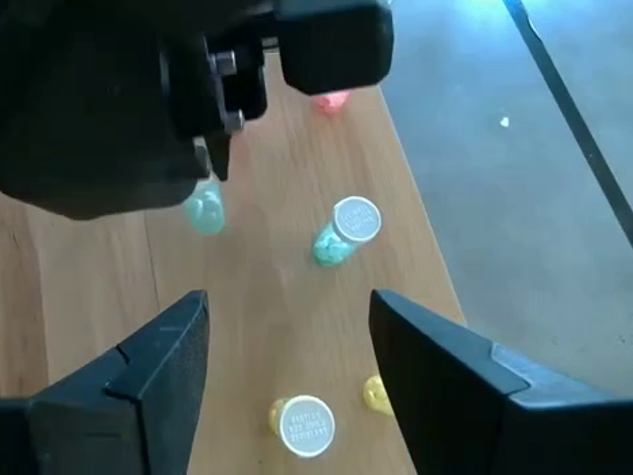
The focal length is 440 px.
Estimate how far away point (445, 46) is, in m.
1.676
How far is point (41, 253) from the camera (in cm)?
42.4
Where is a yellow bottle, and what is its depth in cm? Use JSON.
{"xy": [303, 421], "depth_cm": 20.6}
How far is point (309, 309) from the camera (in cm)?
28.7
